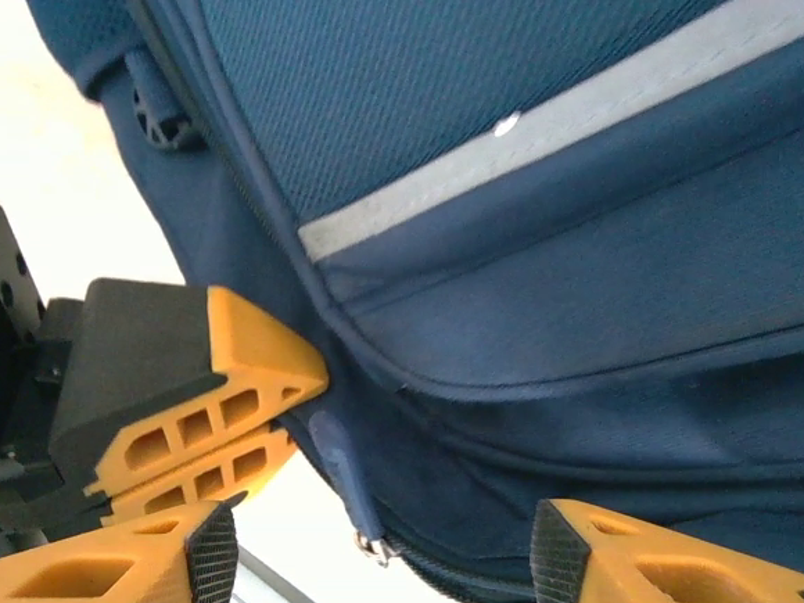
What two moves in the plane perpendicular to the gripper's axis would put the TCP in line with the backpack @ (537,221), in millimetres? 26 to the right, 48 up
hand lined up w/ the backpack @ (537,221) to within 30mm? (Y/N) N
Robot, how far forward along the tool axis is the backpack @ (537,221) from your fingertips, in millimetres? 29
